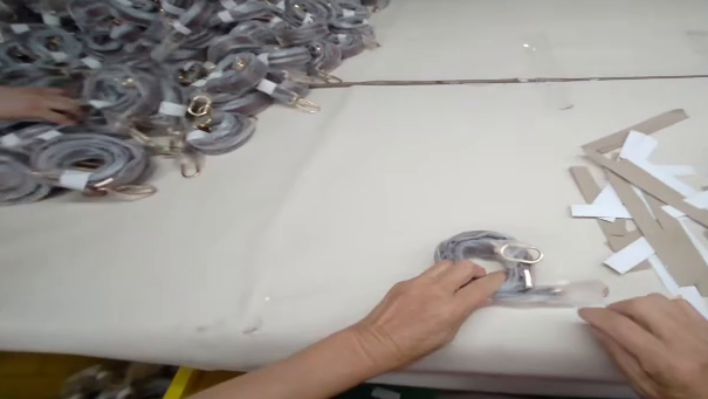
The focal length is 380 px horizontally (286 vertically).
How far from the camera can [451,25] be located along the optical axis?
0.777 meters

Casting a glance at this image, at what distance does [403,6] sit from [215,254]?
876mm

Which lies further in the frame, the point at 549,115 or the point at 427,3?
the point at 427,3

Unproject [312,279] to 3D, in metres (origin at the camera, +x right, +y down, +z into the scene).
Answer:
(-0.038, 0.111, 0.439)

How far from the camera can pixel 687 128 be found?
406 millimetres

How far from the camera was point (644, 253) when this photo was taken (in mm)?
326

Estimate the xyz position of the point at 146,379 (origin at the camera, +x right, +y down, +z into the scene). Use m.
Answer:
(-0.396, 0.483, 0.974)

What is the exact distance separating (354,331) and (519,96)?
501mm

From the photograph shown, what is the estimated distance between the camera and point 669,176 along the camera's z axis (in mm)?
369

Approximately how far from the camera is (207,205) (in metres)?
0.579

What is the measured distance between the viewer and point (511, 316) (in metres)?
0.329

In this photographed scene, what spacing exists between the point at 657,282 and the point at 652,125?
301 millimetres

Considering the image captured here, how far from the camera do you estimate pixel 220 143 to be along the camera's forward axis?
635 mm

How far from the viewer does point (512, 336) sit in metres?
0.330

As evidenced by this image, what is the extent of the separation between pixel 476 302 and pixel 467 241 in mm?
81

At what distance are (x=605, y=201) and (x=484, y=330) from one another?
232 millimetres

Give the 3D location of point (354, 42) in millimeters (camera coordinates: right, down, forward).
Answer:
(2, -427, 773)

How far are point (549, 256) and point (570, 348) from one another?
4.37 inches

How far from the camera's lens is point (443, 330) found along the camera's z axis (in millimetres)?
318
